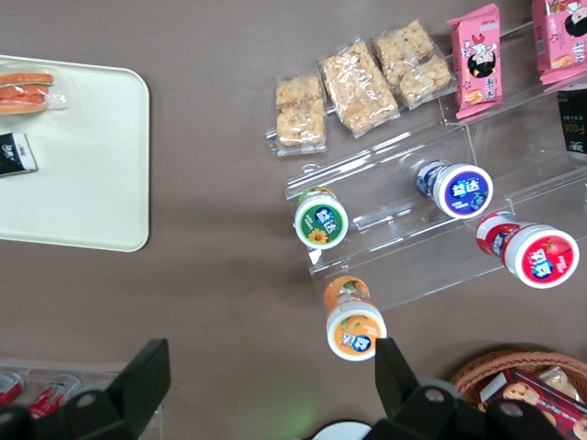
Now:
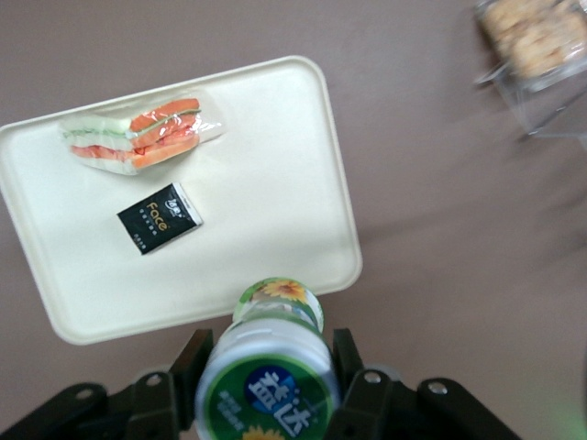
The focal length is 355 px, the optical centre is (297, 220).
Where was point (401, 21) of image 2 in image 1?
[220, 70]
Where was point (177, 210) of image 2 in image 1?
[11, 154]
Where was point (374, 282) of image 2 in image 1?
[158, 255]
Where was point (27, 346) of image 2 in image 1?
out of view
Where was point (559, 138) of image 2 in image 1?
hidden
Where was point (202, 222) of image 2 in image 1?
[36, 168]
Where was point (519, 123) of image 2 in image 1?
[290, 174]
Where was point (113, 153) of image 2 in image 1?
out of view
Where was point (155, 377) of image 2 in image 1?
on the gripper
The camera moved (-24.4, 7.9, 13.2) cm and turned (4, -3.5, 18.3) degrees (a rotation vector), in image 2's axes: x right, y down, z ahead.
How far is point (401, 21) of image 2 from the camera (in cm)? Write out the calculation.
Match in image 1: (220, 70)
Lens distortion: small
Corrected for the turn = (220, 70) rotated by (-4, 3.5, -18.3) degrees = (206, 127)
Parallax in x = 206 - 401 = -195 px
Pixels from centre = 206 - 297 = -91 px
Depth = (focal length · move right - pixels from centre · move ahead) / parallax = (355 · (-24.4) - (-91) · 13.2) / (-195) = (-8662 - (-1201.2)) / (-195) = -7460.8 / (-195) = 38.3 cm
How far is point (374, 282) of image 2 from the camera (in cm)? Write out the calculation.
Match in image 1: (158, 255)
Lens distortion: small
Corrected for the turn = (158, 255) rotated by (-4, 3.5, -18.3) degrees = (202, 317)
Parallax in x = 202 - 374 = -172 px
Pixels from centre = 202 - 297 = -95 px
Depth = (focal length · move right - pixels from centre · move ahead) / parallax = (355 · (-24.4) - (-95) · 13.2) / (-172) = (-8662 - (-1254)) / (-172) = -7408 / (-172) = 43.1 cm
